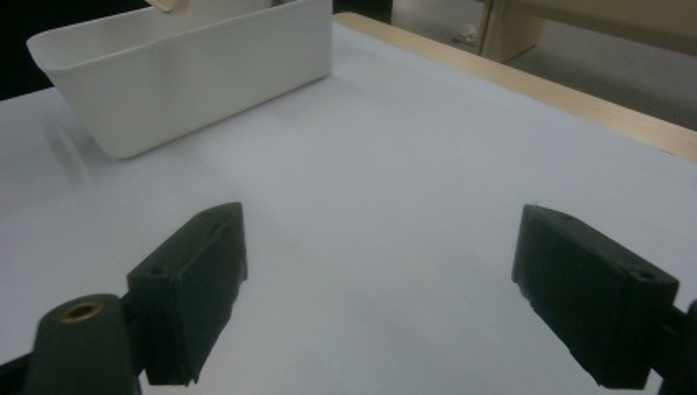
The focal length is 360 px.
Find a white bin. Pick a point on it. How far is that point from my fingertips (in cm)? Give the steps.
Where the fingertips would meet: at (376, 218), depth ≈ 11.2 cm
White bin: at (153, 71), depth ≈ 30.1 cm
Forward = object depth − fingertip depth = 30.1 − 11.2 = 18.9 cm
Right of the fingertips ≈ -17.4 cm
Down from the fingertips ≈ -11.3 cm
Distance = √(forward² + right² + down²) = √(18.9² + (-17.4)² + (-11.3)²) = 28.1 cm
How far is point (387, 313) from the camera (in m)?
0.218
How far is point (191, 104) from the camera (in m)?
0.337
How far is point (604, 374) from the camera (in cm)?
6.9
